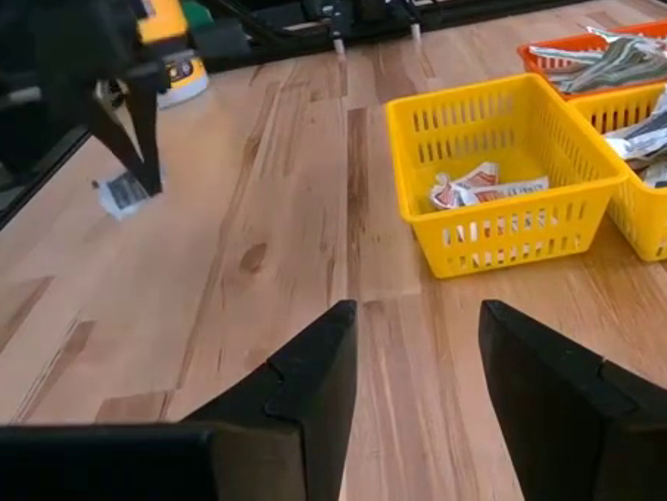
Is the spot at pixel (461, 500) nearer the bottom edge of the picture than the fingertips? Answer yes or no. Yes
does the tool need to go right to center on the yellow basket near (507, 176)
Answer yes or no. Yes
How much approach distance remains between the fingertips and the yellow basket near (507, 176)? 24.8 cm
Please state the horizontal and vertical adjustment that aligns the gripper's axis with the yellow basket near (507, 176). 8.3 cm right, 2.5 cm down
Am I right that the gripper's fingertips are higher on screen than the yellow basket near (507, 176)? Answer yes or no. No
